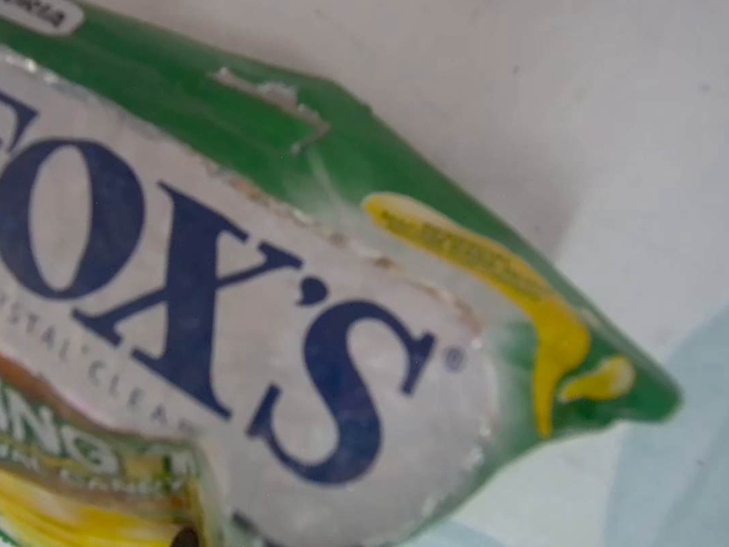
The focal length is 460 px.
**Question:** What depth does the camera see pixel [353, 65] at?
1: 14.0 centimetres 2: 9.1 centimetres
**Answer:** 2

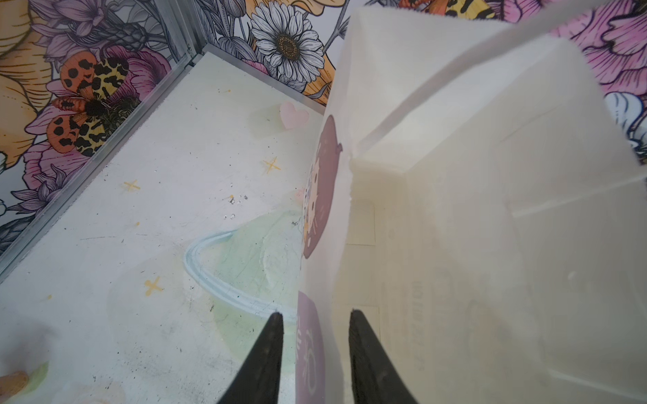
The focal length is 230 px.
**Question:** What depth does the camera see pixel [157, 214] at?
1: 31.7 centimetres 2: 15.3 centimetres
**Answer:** 1

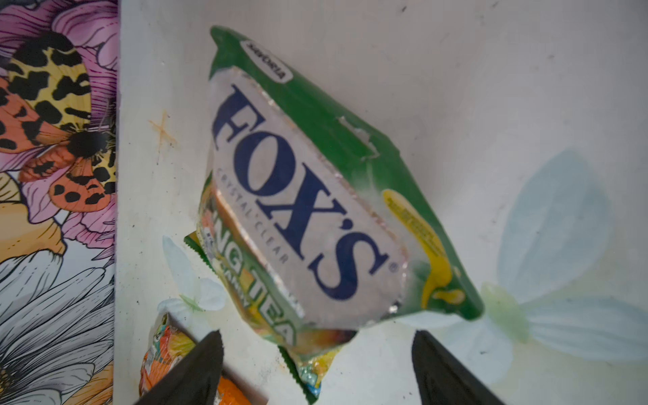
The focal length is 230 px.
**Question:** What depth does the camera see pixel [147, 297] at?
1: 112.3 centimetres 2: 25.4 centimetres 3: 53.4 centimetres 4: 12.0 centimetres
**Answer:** 2

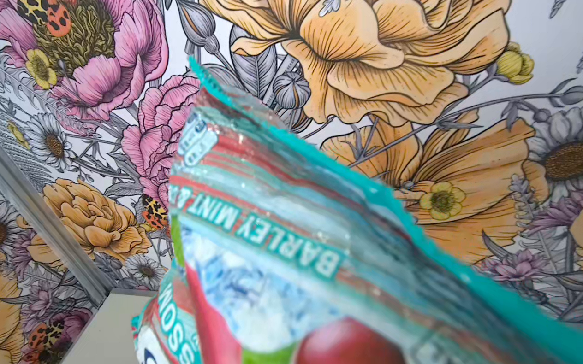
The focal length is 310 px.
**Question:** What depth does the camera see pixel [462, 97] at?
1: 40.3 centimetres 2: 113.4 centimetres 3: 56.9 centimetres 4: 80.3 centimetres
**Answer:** 1

